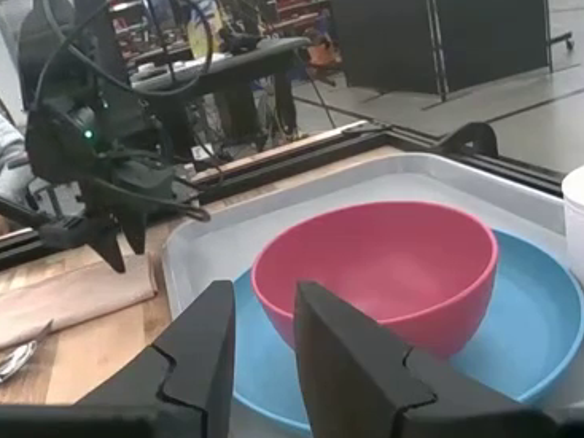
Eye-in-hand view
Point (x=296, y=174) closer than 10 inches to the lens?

No.

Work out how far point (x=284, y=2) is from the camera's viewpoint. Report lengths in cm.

466.8

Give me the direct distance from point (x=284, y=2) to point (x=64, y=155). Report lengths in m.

4.629

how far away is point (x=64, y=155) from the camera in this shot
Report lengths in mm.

451

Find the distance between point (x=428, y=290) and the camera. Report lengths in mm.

378

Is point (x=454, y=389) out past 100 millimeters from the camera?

No.

